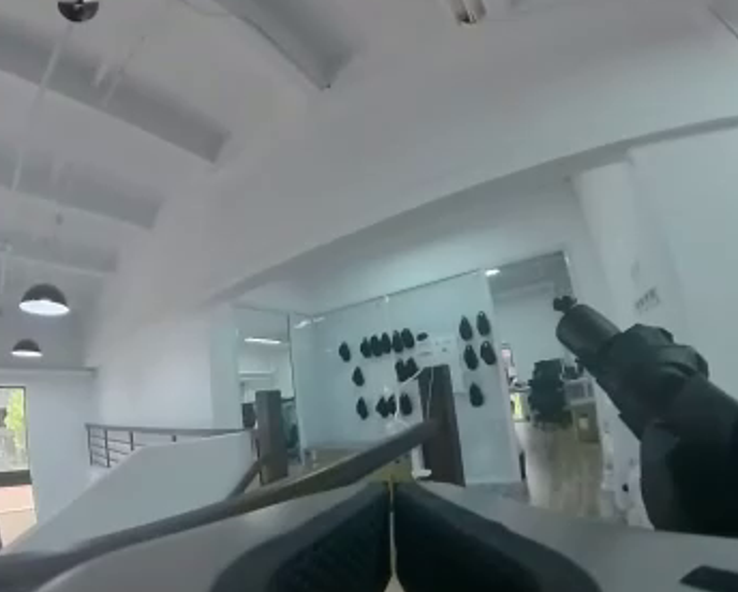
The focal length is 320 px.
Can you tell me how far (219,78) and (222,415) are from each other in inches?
118.48

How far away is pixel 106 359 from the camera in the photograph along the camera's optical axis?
14.022ft

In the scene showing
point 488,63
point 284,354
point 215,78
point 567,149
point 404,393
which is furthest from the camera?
point 284,354

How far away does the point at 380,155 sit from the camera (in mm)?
1895

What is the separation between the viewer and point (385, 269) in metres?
3.828

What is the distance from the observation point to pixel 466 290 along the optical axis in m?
3.361

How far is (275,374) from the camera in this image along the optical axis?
166.15 inches

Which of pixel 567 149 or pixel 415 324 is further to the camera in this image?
pixel 415 324

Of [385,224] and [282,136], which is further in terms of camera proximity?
[282,136]

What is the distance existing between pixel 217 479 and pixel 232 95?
2893 millimetres

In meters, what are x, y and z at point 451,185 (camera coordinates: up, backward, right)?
(0.575, -1.607, 0.419)

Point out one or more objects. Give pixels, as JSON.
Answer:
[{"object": "umbrella", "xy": [696, 421]}]

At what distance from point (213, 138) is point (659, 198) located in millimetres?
3425

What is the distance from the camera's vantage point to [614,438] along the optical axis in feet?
5.759

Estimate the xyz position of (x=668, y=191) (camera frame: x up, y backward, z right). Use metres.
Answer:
(0.493, -1.091, 1.309)

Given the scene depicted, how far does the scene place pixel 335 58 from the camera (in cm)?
217.2

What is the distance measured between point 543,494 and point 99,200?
528.9cm

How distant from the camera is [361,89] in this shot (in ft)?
6.919
